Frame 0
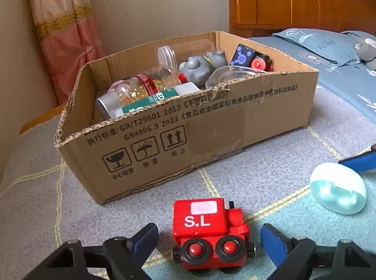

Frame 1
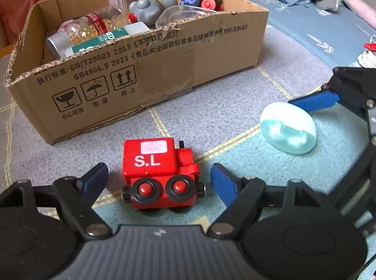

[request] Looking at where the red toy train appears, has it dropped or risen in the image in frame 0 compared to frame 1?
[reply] dropped
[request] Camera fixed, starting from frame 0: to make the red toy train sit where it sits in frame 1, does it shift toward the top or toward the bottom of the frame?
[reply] toward the top
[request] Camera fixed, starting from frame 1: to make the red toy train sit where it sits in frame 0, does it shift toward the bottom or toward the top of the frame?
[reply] toward the bottom
